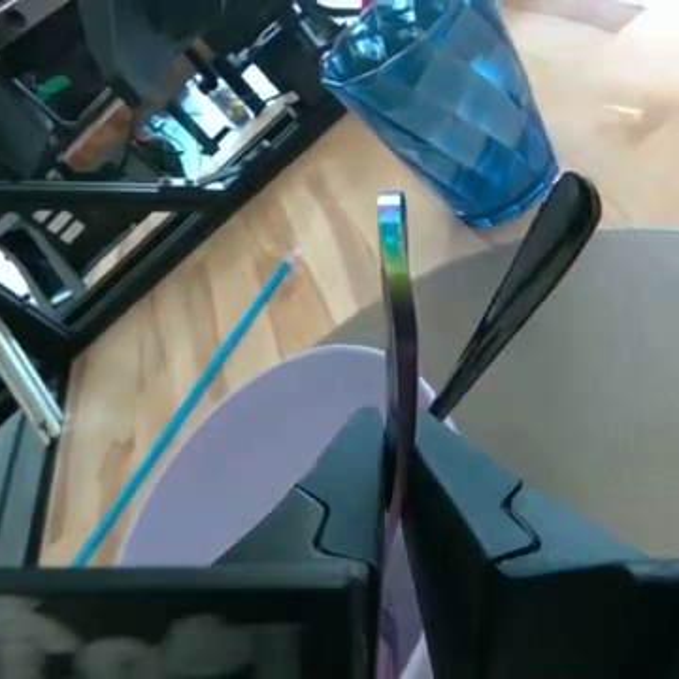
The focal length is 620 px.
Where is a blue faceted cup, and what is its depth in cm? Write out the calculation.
Pixel: (442, 95)
Endpoints: (401, 159), (511, 45)
Span in the image = sqrt((511 - 401)**2 + (159 - 45)**2) = 158 px
True span ~ 7.1 cm
Depth = focal length * true span / span in the image = 620 * 7.1 / 158 = 27.9 cm
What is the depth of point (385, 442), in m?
0.092
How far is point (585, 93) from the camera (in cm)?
35.3
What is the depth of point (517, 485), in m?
0.076
